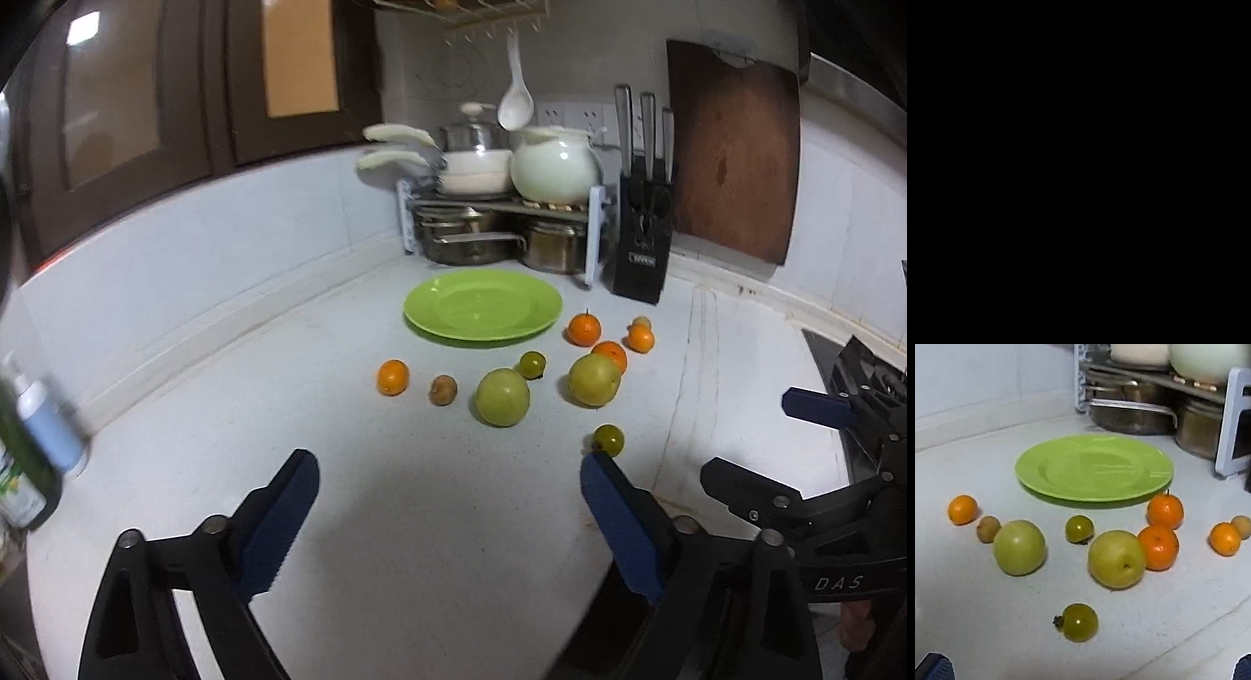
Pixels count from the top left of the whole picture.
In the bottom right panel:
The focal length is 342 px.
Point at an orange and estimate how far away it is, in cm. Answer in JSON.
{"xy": [1158, 547], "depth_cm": 30.3}
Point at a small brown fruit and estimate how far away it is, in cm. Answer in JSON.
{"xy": [1243, 525], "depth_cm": 35.3}
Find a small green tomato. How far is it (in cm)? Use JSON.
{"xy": [1079, 527], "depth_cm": 34.3}
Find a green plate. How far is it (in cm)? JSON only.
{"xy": [1095, 470], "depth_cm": 49.0}
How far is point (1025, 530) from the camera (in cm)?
29.9
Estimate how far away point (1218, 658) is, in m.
0.242
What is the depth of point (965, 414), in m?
0.610
